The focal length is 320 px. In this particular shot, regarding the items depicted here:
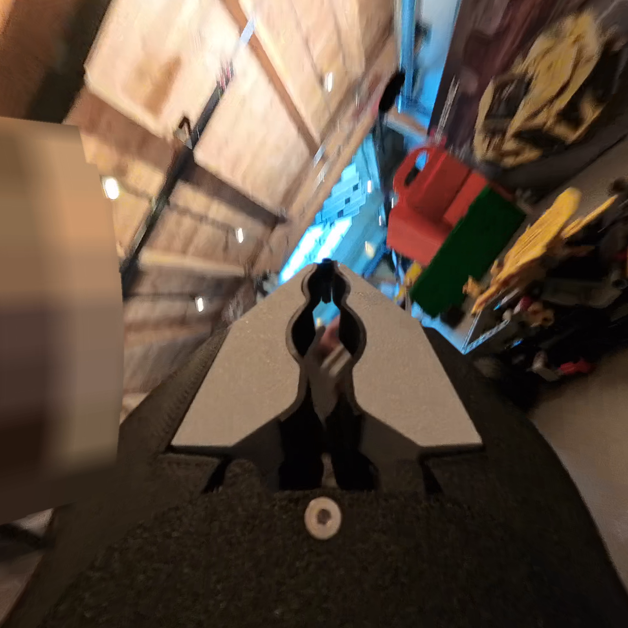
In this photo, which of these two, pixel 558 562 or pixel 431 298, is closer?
pixel 558 562

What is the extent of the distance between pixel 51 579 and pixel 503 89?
602 millimetres

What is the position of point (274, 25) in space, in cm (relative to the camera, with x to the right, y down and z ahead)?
(-41.4, -305.5, 320.7)

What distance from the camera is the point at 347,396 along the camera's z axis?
0.244 feet

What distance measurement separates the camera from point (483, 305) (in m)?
0.30

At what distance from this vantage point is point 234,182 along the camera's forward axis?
3.73 m

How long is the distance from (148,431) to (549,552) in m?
0.07

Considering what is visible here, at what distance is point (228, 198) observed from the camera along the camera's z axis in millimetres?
4341

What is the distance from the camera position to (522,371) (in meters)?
0.23

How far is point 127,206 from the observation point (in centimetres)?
313.2

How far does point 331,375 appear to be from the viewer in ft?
0.65

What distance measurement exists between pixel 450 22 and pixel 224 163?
398.0 cm

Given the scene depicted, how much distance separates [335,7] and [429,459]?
524.8cm

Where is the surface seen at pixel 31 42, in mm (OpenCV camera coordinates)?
(-1276, -1236, 1437)

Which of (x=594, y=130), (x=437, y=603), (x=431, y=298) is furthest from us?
(x=431, y=298)

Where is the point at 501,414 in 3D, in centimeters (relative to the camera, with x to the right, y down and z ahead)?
(4.1, 2.2, 6.9)

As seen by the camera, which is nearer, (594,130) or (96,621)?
(96,621)

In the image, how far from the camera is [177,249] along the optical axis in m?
4.13

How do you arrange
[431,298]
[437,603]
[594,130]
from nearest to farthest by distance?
[437,603], [594,130], [431,298]

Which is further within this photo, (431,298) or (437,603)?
(431,298)

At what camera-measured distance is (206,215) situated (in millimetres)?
4179

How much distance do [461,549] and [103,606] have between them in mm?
49

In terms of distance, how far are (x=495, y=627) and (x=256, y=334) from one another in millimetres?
75
